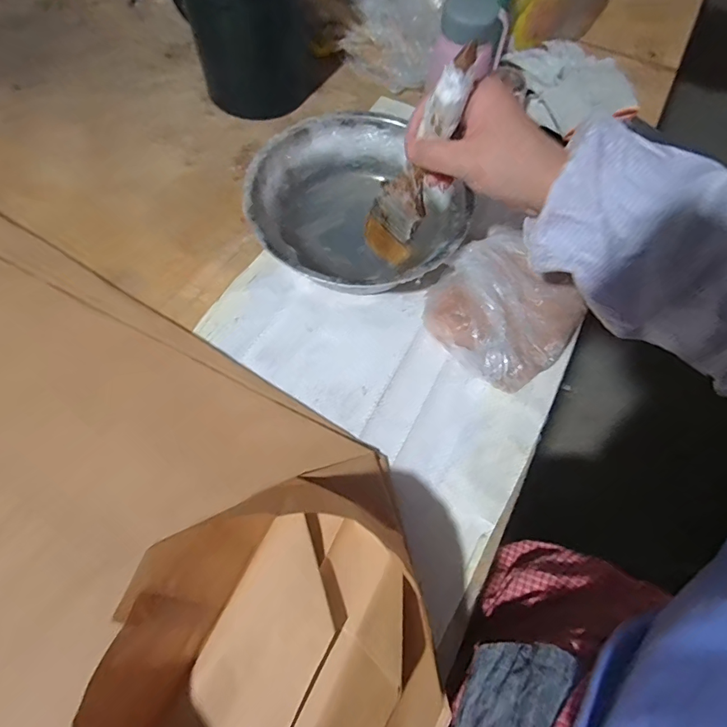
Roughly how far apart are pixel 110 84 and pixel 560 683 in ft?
2.807

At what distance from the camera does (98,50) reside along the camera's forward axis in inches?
24.88

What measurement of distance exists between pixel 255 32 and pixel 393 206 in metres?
0.352

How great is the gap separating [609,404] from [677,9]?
88.5cm

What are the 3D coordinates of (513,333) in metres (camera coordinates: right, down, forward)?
(0.141, -0.028, 0.401)

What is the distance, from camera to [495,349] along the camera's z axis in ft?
1.285

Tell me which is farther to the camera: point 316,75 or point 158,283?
point 316,75

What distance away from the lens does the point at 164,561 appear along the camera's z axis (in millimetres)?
283

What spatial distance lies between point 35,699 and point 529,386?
512mm

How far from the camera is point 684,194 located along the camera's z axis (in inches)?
10.78

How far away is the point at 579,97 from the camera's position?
540mm

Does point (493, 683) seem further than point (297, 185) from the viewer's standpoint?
No

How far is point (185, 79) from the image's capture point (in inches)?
24.06

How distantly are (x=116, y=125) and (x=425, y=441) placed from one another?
0.578 meters

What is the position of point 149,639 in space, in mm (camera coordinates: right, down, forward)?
(-137, 178, 274)

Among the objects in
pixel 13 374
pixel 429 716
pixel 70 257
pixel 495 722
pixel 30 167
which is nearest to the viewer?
pixel 429 716

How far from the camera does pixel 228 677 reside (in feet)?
0.996

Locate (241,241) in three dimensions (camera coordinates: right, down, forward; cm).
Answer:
(-14.2, -14.2, 49.4)

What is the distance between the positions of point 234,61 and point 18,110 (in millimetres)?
312

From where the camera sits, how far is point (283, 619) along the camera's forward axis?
0.326 meters

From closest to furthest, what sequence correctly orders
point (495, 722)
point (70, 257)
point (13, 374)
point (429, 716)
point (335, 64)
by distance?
point (429, 716) → point (495, 722) → point (13, 374) → point (70, 257) → point (335, 64)

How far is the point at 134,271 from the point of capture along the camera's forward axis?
0.477 metres
